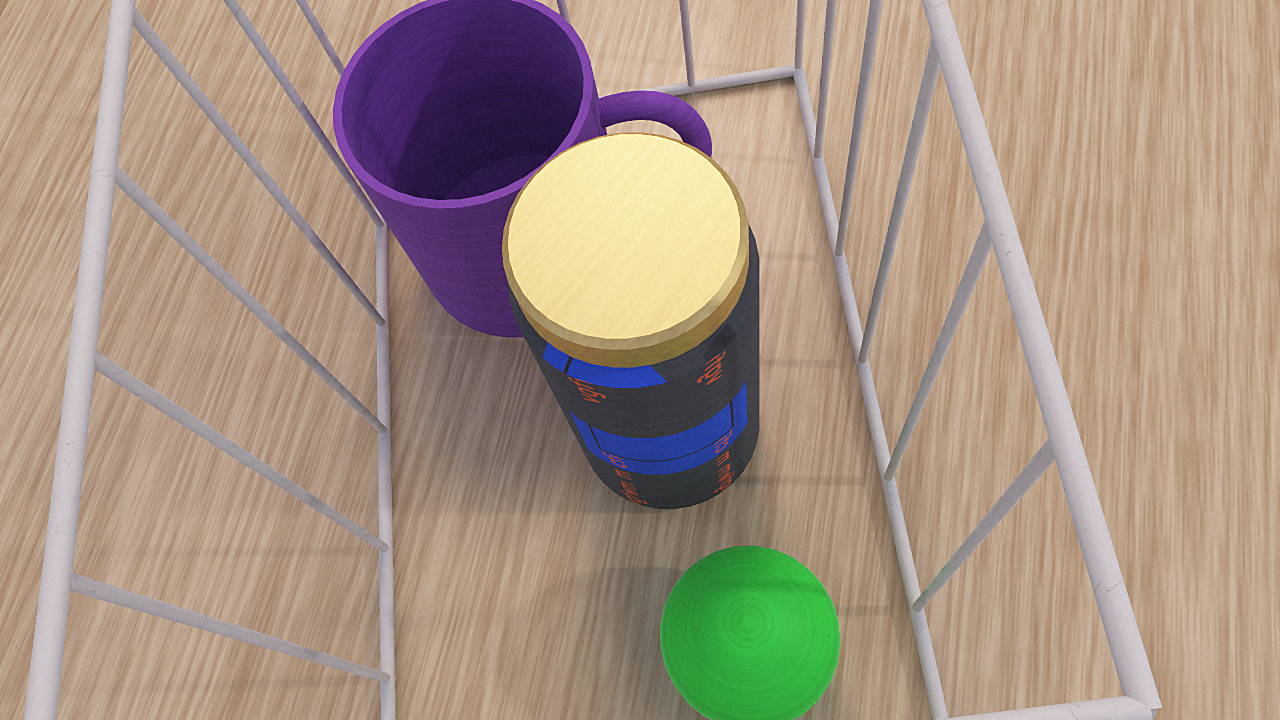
Which has the larger distance to the camera, the jar located at (x=642, y=312) or the ball located at (x=750, y=635)?
Answer: ball
How far back from the lens is the mug located at (x=474, y=133)? I need it in millimetres.
Answer: 414
How far is the mug located at (x=474, y=133) to the jar located at (x=642, y=312)? I need it in millimetres.
Answer: 202
